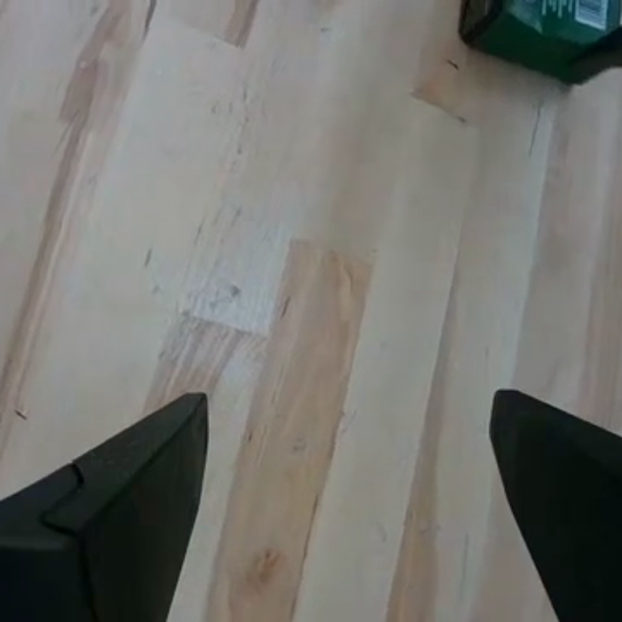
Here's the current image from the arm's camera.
The lateral move that lines the hand up with the green seasoning can near (536, 33) is 0.110m to the right.
The z-distance from the camera to the green seasoning can near (536, 33) is 0.287m.
